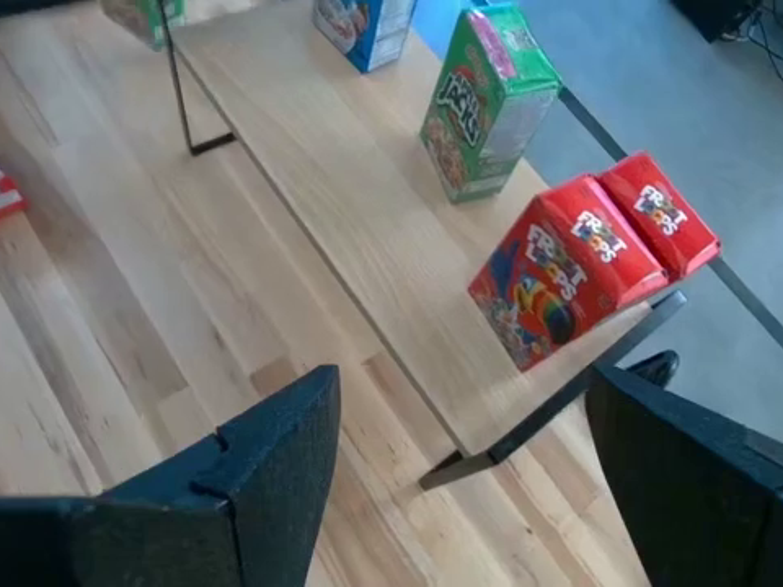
The red box near (570, 269): how wide, in centimetres? About 7.2 cm.
distance camera the red box near (570, 269)
Report lengths in centimetres. About 28.7 cm.
